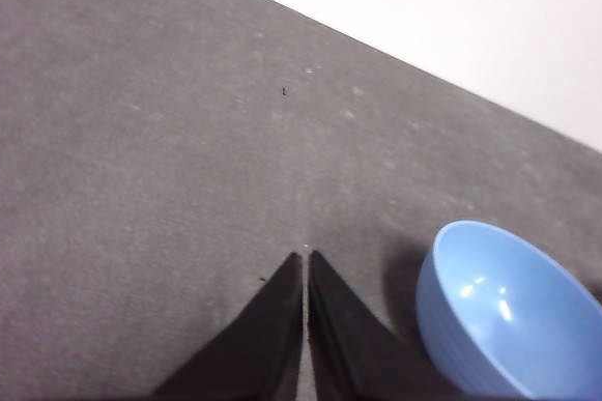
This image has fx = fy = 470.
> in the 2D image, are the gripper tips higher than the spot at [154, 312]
yes
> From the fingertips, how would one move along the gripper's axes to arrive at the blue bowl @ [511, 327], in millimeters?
136 mm to the right, 150 mm down and 151 mm forward
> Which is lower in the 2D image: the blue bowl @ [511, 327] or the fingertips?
the blue bowl @ [511, 327]
